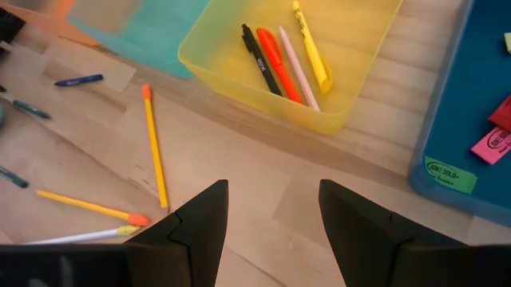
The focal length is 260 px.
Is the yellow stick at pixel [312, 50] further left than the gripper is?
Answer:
Nope.
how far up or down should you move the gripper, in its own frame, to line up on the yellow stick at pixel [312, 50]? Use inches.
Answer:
Up 2.1 inches.
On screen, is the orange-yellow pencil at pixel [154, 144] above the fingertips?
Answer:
Yep.
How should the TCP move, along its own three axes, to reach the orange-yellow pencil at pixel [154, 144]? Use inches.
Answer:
Left 5.2 inches, down 2.2 inches, forward 7.8 inches.
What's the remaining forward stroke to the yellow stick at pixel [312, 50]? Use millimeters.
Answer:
~217 millimeters.
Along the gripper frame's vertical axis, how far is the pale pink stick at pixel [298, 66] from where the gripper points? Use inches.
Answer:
Up 1.4 inches.
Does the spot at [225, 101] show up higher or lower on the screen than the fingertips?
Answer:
Higher.
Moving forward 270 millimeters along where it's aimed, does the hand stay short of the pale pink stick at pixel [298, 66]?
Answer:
Nope.
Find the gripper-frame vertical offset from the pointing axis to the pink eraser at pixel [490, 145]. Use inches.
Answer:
Down 0.9 inches.
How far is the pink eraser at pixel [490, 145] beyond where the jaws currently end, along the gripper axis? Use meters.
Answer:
~0.112 meters.
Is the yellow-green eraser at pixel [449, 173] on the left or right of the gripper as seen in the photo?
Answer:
Right.
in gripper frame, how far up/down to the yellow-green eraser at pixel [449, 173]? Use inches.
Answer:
Down 1.9 inches.
